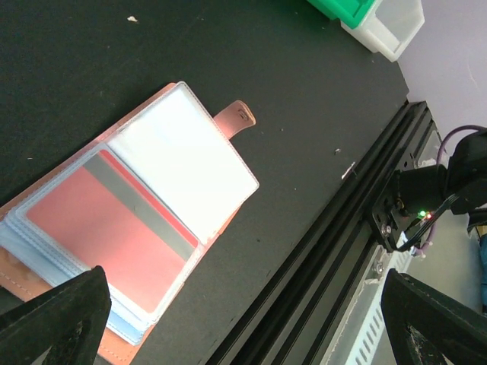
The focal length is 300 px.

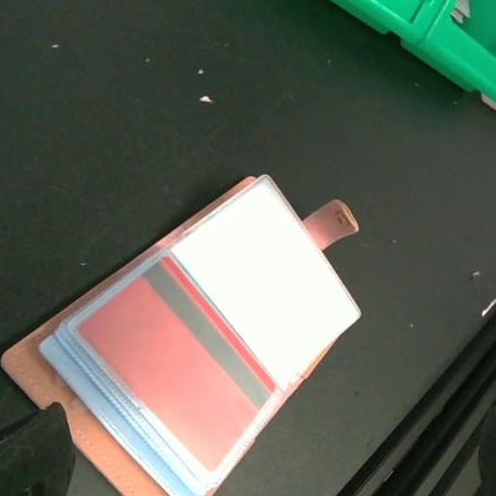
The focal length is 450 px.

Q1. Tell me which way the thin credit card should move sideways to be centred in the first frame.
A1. Right

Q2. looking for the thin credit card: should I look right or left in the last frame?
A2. Left

